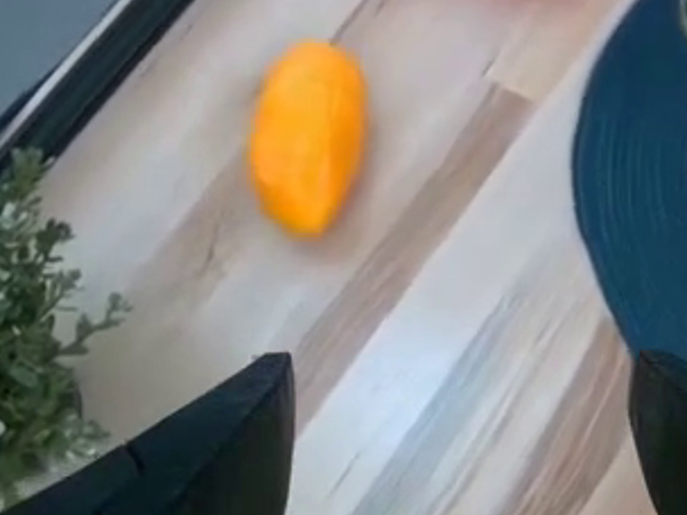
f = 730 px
Along the camera's depth axis, how much farther is pixel <53, 120> than pixel <523, 389>?
Approximately 96 mm.
From where this photo was taken, how far away is pixel <446, 206>?
I'd say 399 mm.
depth check: pixel <620, 452> beyond pixel <629, 95>? True or false?
False
What is the distance between the camera and pixel <371, 254>?
About 399 mm from the camera.
In this photo, does pixel <670, 416> lie less than 200 mm from the point the shot was taken from? True or false?
True
